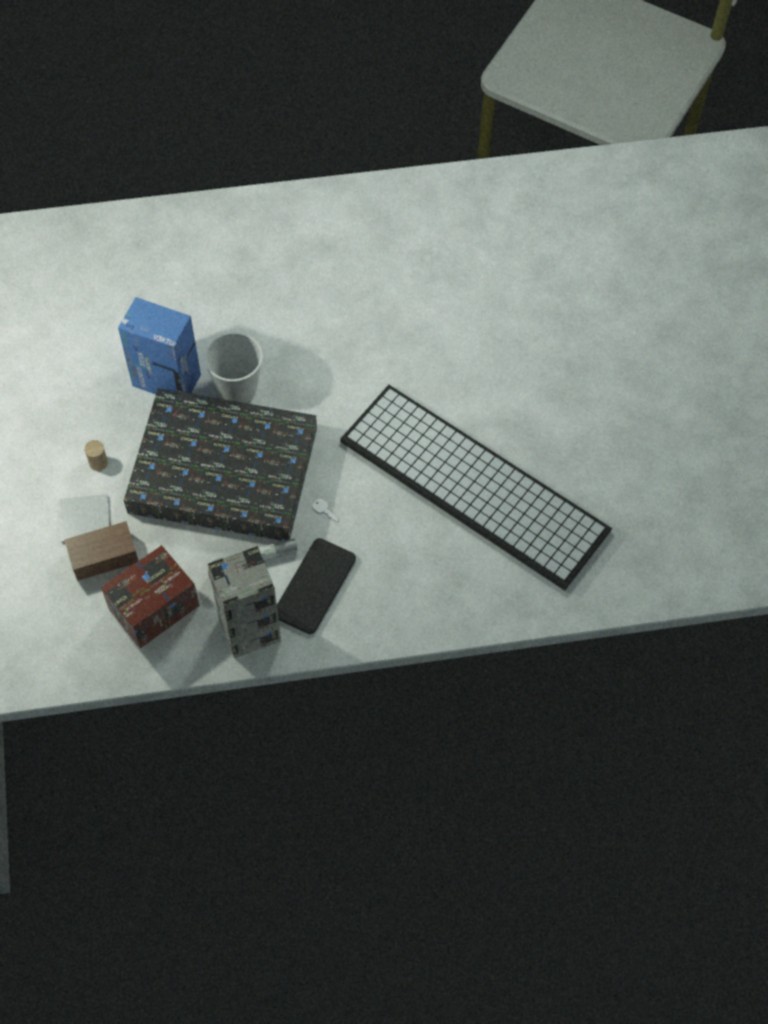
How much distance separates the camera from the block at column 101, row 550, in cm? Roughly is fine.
~233 cm.
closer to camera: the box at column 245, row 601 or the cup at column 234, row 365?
The box.
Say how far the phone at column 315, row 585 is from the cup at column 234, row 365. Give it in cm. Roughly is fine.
~41 cm.
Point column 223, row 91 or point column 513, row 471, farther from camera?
Point column 223, row 91.
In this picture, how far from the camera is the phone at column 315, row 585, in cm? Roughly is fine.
~234 cm.
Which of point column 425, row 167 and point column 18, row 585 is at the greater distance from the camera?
Point column 425, row 167.
